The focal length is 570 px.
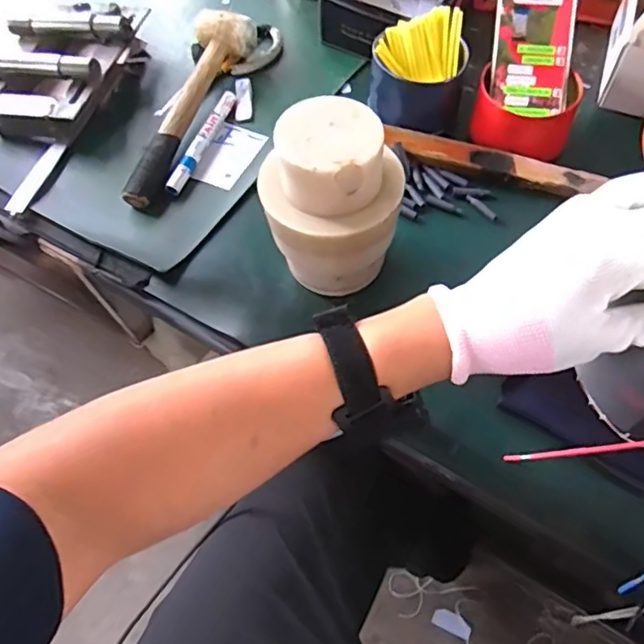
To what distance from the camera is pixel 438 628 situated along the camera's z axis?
3.435 ft

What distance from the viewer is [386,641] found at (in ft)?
3.424

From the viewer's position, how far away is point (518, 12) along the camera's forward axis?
0.557 metres

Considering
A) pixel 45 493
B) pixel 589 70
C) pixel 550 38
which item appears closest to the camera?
pixel 45 493

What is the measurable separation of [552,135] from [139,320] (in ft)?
2.955

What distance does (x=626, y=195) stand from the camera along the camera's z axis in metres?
0.317

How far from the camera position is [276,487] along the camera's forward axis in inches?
23.34

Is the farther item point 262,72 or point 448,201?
point 262,72

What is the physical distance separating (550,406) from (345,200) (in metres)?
0.226

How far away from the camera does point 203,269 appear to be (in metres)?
0.533

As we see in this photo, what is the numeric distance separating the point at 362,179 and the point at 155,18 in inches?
20.24

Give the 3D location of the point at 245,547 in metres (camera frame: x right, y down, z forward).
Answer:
(-0.073, 0.219, 0.574)

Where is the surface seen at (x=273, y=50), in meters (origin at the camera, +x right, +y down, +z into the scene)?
(-0.057, -0.328, 0.683)

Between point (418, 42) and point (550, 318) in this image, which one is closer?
point (550, 318)

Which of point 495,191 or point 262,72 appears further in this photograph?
point 262,72

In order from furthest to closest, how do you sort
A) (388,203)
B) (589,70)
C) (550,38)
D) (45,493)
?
1. (589,70)
2. (550,38)
3. (388,203)
4. (45,493)

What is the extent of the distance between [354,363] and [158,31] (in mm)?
631

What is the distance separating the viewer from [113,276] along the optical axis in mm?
544

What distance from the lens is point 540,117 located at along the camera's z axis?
55.6 centimetres

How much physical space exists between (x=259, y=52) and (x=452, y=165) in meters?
0.289

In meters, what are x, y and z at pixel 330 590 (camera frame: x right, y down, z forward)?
(0.010, 0.261, 0.565)

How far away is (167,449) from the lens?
300 mm

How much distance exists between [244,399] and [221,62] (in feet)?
1.615
